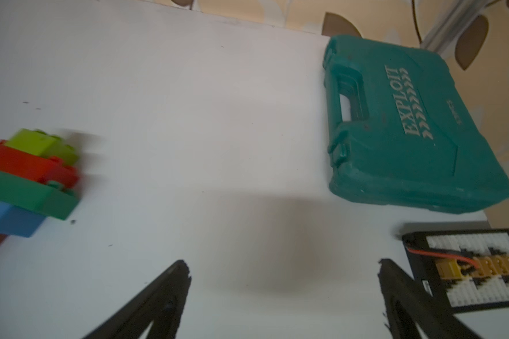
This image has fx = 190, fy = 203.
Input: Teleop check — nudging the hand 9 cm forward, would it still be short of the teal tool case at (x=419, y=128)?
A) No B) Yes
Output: B) Yes
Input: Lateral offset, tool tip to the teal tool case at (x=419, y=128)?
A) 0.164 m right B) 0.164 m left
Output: A) 0.164 m right
